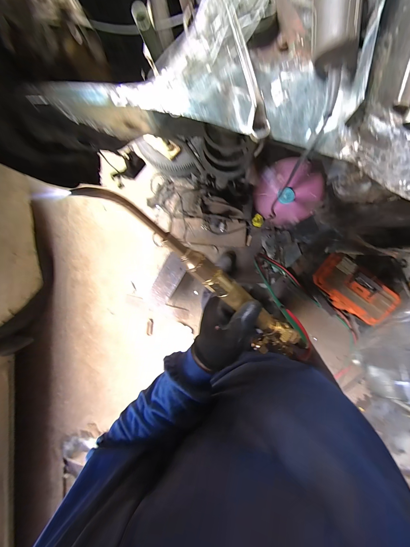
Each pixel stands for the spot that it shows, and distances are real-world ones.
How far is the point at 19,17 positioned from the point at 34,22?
0.025 m

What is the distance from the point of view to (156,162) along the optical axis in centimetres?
127.5

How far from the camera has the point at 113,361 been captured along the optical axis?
4.964 ft

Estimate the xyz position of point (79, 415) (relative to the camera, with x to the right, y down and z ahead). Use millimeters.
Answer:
(-870, 984, 1511)

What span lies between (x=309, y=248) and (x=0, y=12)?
136.2cm

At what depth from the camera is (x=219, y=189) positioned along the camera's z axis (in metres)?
0.868

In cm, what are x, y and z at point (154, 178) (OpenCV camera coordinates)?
(-33.1, -62.0, 143.1)

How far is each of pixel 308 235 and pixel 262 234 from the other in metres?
0.266

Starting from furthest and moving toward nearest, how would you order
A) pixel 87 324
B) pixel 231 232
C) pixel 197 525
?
pixel 87 324 > pixel 231 232 > pixel 197 525

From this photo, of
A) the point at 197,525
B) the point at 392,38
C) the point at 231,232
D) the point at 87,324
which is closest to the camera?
the point at 197,525

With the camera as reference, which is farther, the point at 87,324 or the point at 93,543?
the point at 87,324

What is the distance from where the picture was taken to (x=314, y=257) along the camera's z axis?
1.271 meters

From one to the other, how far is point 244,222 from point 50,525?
1267 mm

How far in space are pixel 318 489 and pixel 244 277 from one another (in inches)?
46.60

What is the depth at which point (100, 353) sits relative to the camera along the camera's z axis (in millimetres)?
1510

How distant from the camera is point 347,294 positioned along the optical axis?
109.5 centimetres

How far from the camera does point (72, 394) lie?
1496mm

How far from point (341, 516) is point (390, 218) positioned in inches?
23.23

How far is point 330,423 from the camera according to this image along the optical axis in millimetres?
278

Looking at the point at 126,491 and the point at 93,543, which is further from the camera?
the point at 126,491

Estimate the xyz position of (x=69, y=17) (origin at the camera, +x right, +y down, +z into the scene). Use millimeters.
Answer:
(-248, -468, 400)

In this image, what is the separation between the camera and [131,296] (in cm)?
148.8

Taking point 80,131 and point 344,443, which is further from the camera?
point 80,131
